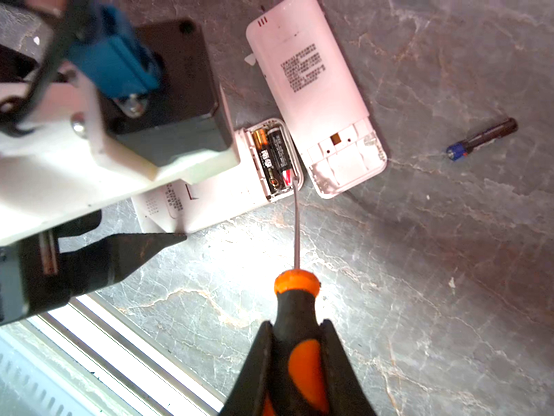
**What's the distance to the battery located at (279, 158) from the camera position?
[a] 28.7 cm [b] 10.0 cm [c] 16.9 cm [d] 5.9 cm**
c

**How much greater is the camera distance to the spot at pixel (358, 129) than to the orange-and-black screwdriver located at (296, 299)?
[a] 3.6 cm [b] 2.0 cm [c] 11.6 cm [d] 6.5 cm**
d

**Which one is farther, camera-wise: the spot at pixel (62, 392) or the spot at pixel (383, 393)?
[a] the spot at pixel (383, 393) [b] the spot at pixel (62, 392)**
b

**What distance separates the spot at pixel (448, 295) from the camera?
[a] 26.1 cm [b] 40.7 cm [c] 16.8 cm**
c

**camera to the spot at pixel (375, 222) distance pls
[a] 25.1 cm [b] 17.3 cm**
b

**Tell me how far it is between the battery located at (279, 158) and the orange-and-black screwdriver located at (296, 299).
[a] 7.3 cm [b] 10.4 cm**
b

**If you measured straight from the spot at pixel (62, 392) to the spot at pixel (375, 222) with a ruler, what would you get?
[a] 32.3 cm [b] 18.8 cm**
a

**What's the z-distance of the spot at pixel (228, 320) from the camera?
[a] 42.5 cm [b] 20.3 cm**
b

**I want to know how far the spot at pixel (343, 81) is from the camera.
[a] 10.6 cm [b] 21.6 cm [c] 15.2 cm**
c

